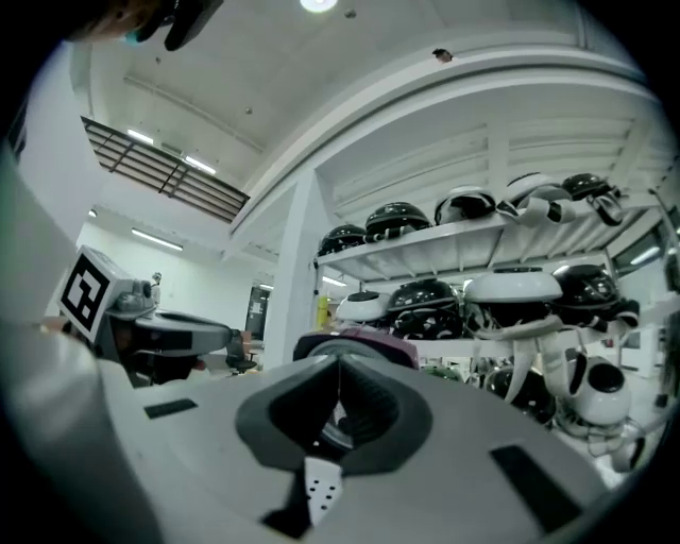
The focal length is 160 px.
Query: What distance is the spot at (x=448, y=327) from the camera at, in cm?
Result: 49.1 centimeters, roughly.
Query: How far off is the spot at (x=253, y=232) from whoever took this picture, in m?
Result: About 2.180 meters.
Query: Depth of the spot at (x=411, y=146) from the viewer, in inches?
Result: Somewhere near 35.1 inches.
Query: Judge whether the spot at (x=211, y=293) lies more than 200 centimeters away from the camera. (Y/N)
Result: Y
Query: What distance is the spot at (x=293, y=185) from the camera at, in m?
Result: Roughly 1.330 meters.
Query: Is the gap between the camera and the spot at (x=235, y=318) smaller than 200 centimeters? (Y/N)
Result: N
